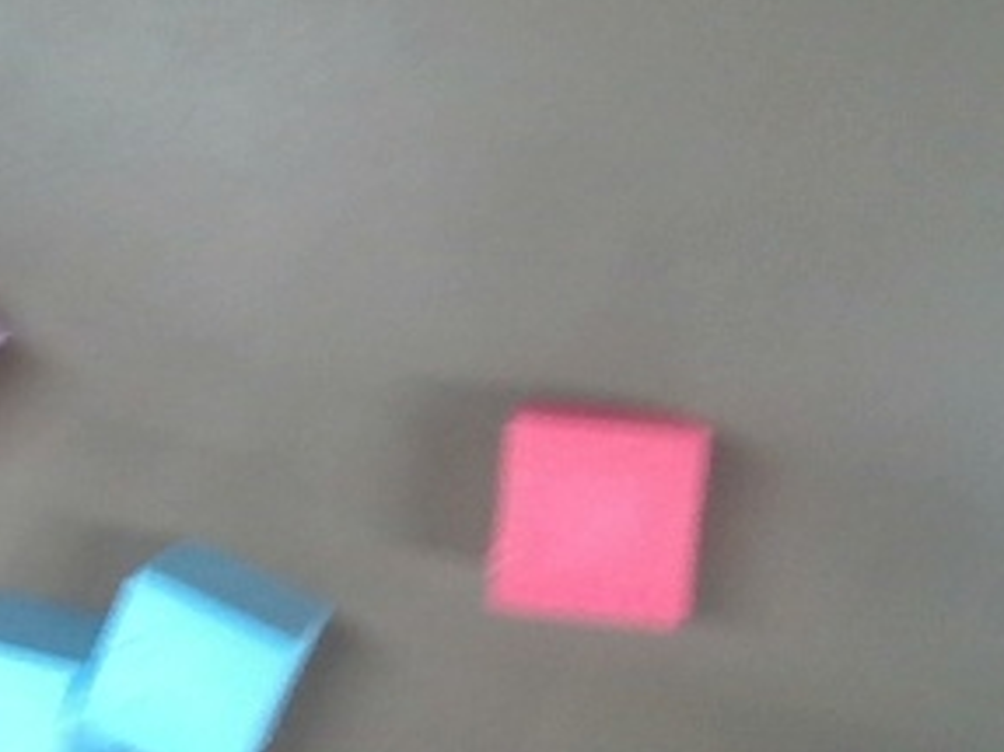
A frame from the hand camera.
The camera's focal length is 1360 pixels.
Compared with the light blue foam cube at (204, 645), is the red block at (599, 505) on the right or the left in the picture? right
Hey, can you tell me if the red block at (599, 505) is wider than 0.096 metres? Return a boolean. False
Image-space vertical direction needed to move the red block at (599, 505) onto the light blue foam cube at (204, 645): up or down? down
